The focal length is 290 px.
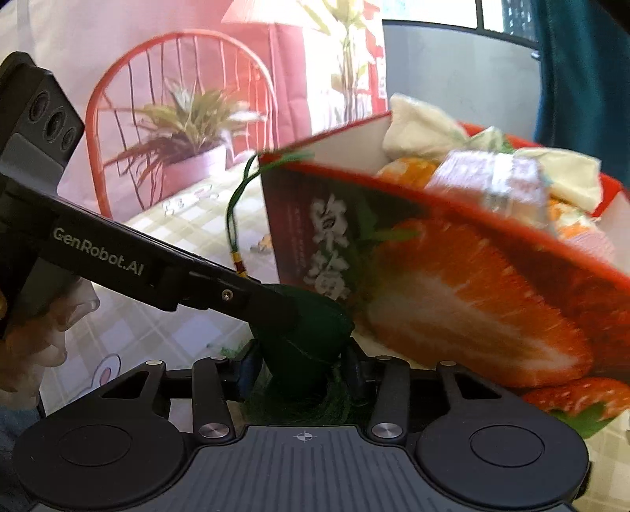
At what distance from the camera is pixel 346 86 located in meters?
0.711

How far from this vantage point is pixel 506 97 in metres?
1.216

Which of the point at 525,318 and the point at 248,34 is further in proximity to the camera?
the point at 248,34

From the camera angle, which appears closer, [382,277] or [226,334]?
[382,277]

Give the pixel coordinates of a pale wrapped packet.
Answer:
(492, 181)

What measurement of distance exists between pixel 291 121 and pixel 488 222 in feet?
2.115

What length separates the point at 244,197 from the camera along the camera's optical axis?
44.3cm

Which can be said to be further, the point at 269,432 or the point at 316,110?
the point at 316,110

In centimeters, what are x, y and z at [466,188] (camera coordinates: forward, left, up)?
(15.9, -10.4, 5.6)

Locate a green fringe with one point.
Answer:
(299, 406)

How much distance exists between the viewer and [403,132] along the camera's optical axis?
27.7 centimetres

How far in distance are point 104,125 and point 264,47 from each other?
36.8 cm

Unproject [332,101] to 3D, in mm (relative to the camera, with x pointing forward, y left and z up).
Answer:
(704, -88, 481)

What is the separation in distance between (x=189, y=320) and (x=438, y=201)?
0.228m

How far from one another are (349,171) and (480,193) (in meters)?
0.084

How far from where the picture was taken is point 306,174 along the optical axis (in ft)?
0.562

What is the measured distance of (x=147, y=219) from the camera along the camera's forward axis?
432mm

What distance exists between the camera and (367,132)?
28.2cm

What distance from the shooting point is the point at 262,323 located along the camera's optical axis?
116 mm
